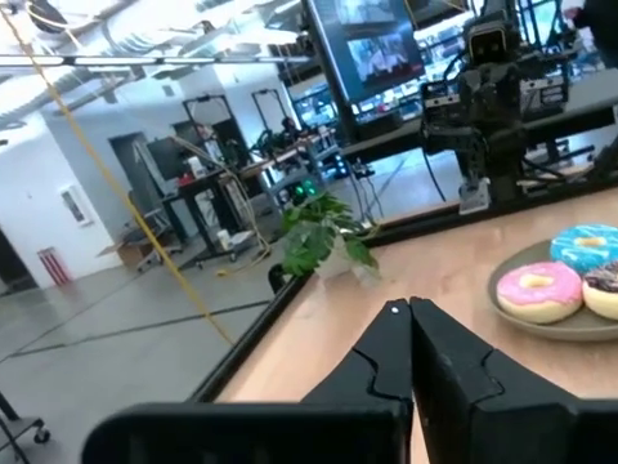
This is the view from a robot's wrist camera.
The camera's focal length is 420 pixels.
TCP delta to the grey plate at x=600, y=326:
Right: 19.0 cm, then down: 13.8 cm, then forward: 21.0 cm.
